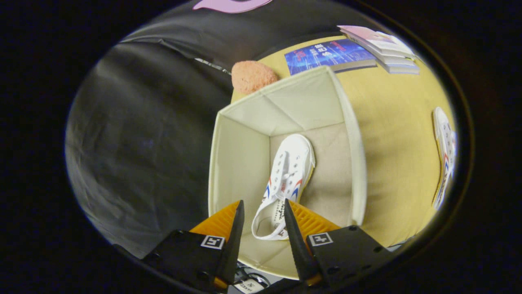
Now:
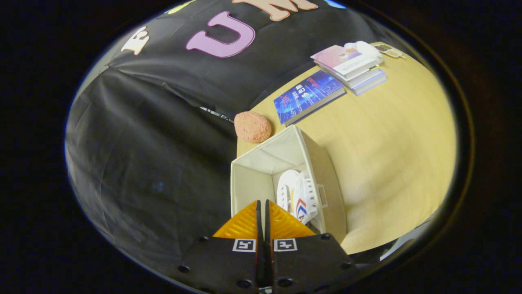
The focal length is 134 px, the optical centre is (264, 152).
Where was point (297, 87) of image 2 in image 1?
[317, 46]
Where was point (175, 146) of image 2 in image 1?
[160, 100]
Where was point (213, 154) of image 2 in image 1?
[203, 109]
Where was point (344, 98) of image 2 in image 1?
[374, 70]
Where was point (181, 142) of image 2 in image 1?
[167, 95]
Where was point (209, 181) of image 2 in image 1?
[195, 140]
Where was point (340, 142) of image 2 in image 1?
[365, 115]
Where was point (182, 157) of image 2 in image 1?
[166, 112]
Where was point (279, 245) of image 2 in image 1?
on the gripper
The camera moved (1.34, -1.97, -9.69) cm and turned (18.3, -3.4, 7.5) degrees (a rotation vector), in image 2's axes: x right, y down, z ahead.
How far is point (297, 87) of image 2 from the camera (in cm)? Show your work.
Match in image 1: (317, 46)
Lens distortion: too large to triangulate
Depth by eye ≈ 48.2 cm
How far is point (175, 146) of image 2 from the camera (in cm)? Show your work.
Match in image 1: (160, 100)
Lens distortion: too large to triangulate
Depth by eye ≈ 56.8 cm
